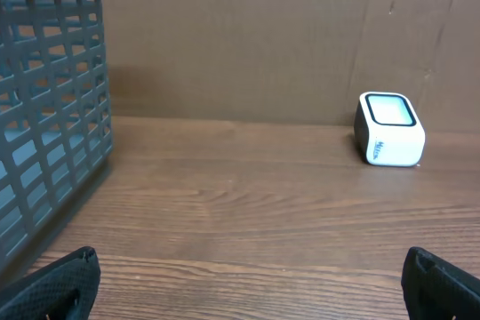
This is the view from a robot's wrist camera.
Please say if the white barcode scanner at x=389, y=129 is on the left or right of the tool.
Right, judging by the image.

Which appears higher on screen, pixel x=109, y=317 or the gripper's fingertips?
In the photo, the gripper's fingertips appear higher than pixel x=109, y=317.

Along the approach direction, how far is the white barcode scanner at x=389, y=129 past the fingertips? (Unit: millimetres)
About 359 mm along the axis.

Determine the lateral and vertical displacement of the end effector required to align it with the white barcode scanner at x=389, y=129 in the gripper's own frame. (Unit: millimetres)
It's 223 mm to the right and 83 mm down.

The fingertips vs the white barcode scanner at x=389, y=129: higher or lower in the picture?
The fingertips are lower in the picture.

